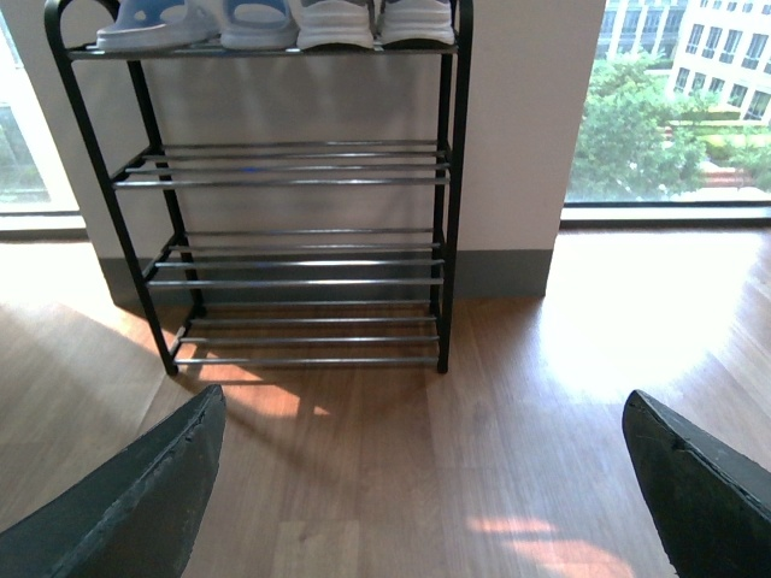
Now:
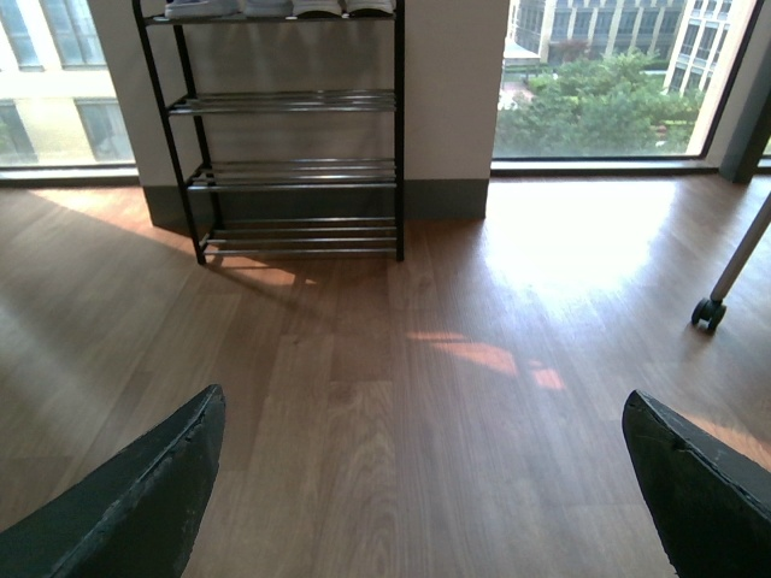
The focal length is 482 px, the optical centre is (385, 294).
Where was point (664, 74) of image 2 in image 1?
[668, 73]
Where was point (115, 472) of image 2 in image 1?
on the gripper
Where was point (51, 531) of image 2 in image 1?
on the gripper
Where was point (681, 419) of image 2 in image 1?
on the gripper
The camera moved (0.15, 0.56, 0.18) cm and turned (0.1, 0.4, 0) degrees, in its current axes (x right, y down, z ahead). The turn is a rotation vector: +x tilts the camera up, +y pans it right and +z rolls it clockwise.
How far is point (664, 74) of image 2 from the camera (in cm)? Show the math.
Same point in image 1: (668, 73)
Lens distortion: small
Without the rotation = (668, 73) rotated by (-0.1, -0.4, 0) degrees = (663, 75)
Disparity in x = 663 − 664 = -1 px, too small to triangulate
Depth ≈ 145.3 cm
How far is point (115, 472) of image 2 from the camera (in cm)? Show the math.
Same point in image 1: it moves with the camera, so can't triangulate
Depth ≈ 7.1 cm
